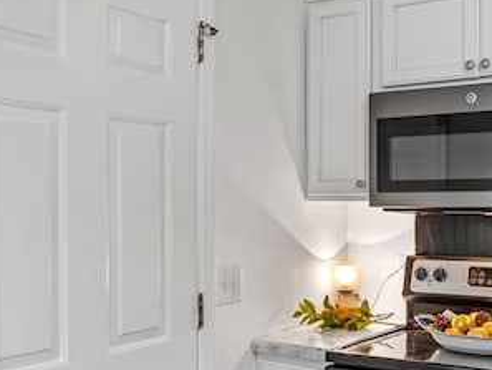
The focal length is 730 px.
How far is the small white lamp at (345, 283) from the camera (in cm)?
294.1
